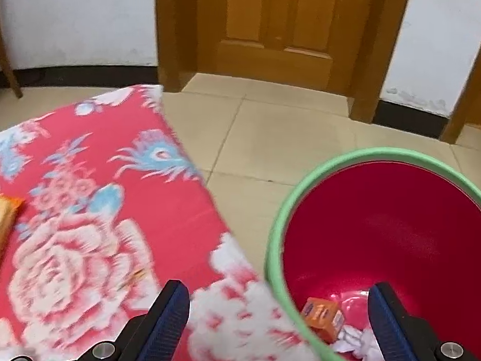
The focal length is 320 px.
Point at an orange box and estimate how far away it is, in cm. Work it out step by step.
Location: (323, 314)
Edges: (304, 304), (341, 328)
Size in the image = √((341 - 304)² + (328 - 304)²) = 44 px
Actual size ≈ 6.1 cm
Depth = focal length × actual size / size in the image = 320 × 6.1 / 44 = 44.4 cm
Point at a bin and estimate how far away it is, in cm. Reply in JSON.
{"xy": [289, 211], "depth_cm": 27.8}
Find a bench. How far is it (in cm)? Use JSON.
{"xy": [93, 263], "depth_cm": 18.3}
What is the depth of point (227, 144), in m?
1.151
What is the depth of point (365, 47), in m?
1.208
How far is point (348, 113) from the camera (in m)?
1.386
